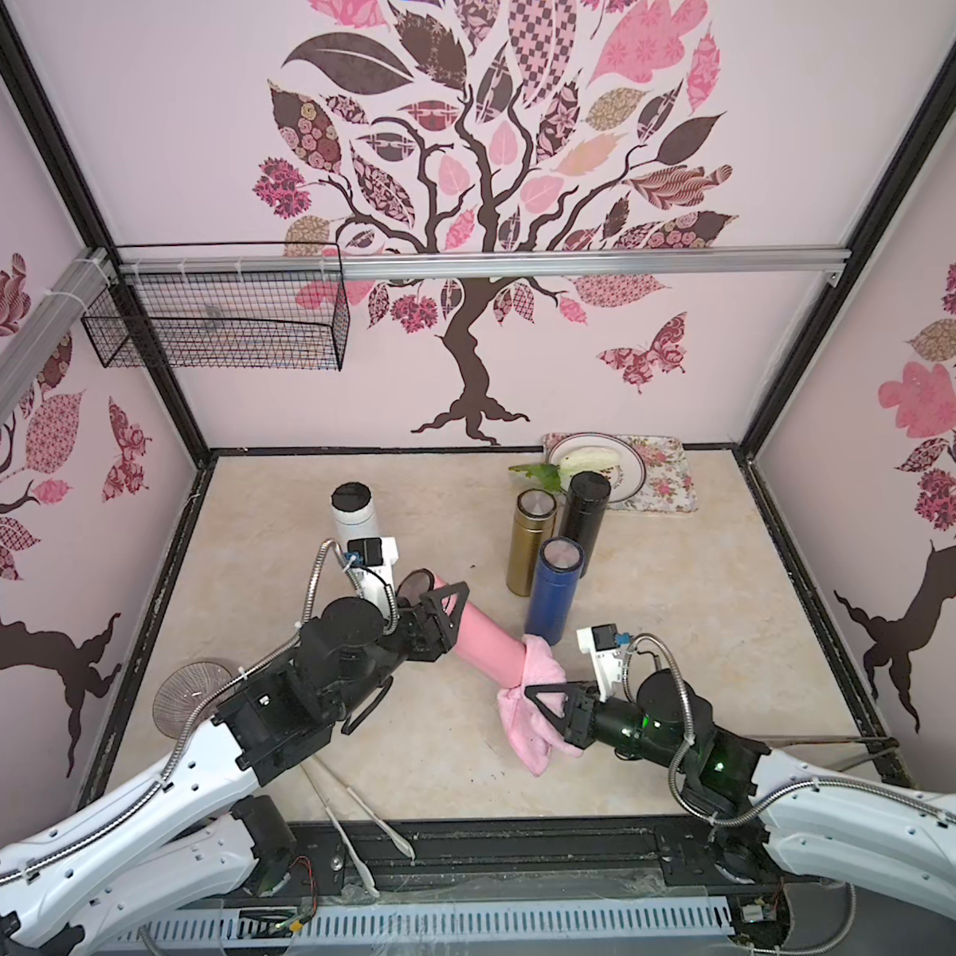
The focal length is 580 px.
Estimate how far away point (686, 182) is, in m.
0.875
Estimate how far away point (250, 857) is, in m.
0.618
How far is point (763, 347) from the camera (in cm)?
113.1
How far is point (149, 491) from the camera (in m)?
1.069
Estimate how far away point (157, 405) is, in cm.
110.2
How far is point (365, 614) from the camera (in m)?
0.530
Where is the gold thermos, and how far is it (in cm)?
(536, 511), 85.9 cm
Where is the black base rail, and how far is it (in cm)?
(431, 861), 76.3 cm
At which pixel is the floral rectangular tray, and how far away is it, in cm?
(669, 487), 117.5 cm
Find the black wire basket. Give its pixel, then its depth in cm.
(133, 320), 98.0 cm
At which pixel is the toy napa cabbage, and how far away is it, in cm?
(574, 460), 115.5 cm
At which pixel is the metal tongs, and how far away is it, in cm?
(393, 834), 75.1 cm
